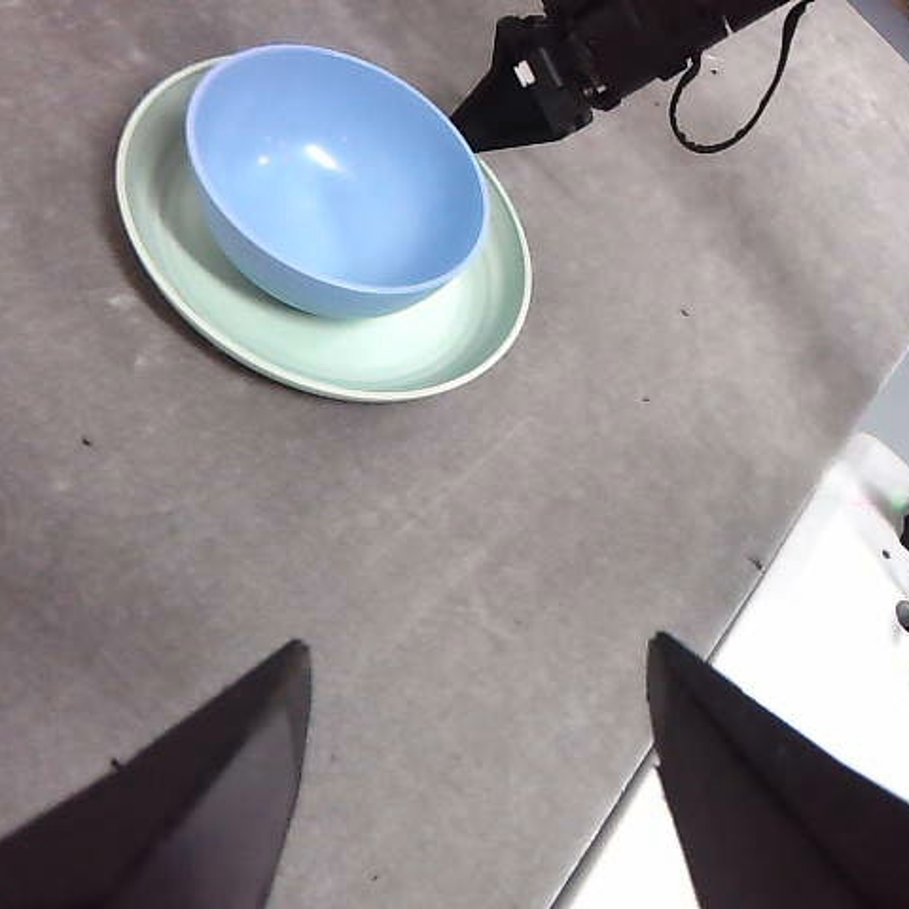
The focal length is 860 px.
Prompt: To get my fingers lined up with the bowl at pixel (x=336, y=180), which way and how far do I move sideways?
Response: Left 7.6 centimetres

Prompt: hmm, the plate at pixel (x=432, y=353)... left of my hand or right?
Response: Left

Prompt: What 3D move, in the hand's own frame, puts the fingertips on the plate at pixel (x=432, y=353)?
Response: Left 2.6 centimetres, then down 3.0 centimetres, then forward 31.1 centimetres

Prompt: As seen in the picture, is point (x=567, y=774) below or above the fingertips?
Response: Below

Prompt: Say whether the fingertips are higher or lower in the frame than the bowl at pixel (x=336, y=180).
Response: Lower

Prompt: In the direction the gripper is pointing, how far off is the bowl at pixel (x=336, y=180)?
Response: 36.2 centimetres

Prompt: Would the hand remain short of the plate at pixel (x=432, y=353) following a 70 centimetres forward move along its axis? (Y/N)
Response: N

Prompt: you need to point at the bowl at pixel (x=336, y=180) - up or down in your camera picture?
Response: Up

